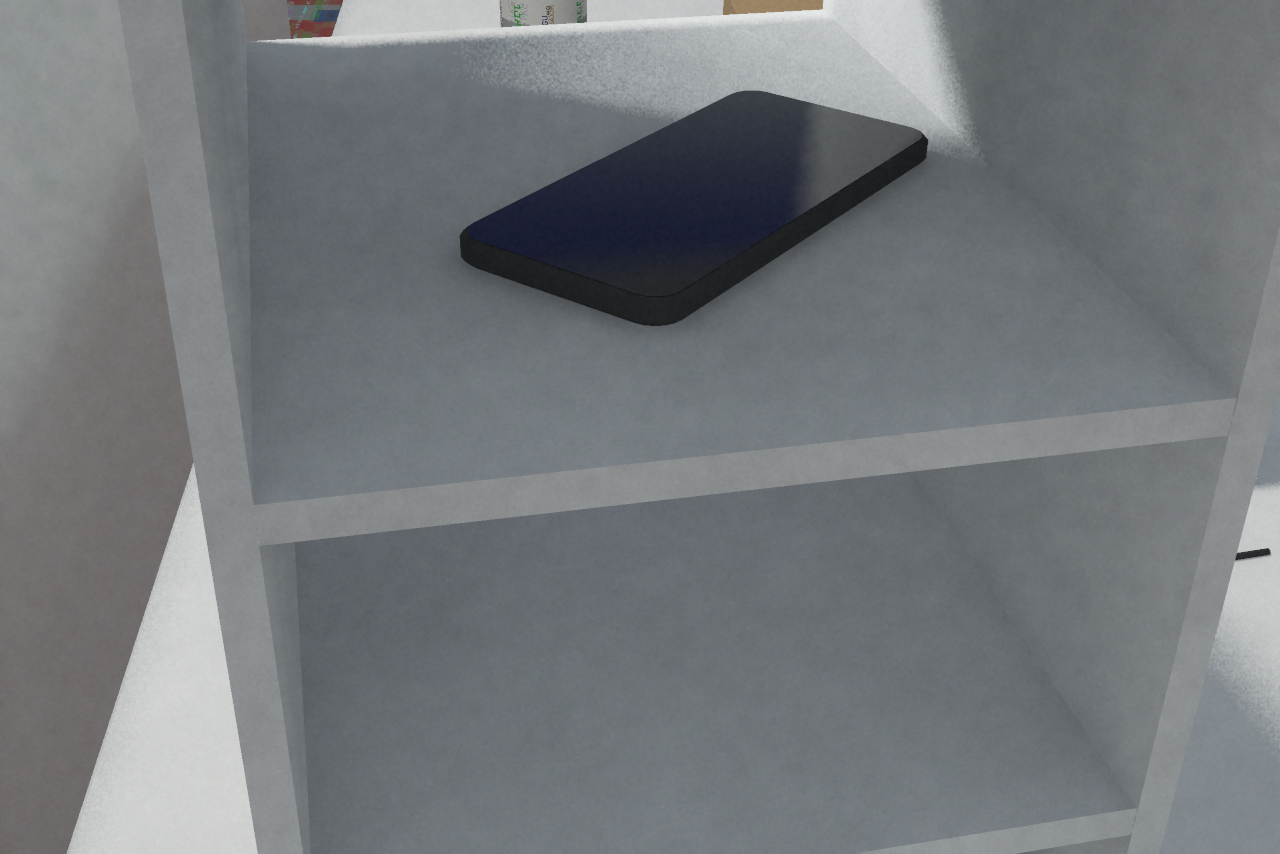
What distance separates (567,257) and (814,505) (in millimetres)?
190

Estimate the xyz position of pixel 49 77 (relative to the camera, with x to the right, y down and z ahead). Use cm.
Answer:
(-35.9, -21.3, 95.4)

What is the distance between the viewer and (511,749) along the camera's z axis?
460 millimetres

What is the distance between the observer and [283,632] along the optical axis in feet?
1.315

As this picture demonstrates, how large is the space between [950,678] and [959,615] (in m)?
0.033

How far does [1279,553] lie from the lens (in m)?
0.794

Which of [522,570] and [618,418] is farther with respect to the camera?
[522,570]

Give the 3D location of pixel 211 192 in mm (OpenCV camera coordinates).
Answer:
(-82, -45, 300)

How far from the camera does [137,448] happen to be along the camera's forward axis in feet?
3.738

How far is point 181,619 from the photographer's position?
74.0 centimetres

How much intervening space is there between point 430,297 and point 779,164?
122 millimetres

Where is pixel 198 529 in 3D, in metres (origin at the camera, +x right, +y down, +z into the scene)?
(-0.226, 0.052, 0.802)

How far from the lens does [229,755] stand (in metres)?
0.662

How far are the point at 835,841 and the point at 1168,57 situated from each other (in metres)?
0.223

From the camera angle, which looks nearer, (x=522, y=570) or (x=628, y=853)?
(x=628, y=853)

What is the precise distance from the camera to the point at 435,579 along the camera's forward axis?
530 mm

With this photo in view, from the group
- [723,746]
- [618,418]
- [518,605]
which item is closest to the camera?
[618,418]

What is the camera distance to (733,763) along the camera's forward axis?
456mm

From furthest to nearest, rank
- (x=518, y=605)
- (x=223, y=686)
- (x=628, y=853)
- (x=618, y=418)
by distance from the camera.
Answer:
1. (x=223, y=686)
2. (x=518, y=605)
3. (x=628, y=853)
4. (x=618, y=418)

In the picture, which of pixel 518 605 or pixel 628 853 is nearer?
pixel 628 853

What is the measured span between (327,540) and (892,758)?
8.33 inches

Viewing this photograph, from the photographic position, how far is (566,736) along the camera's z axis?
1.526 feet

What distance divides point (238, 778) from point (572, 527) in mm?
203
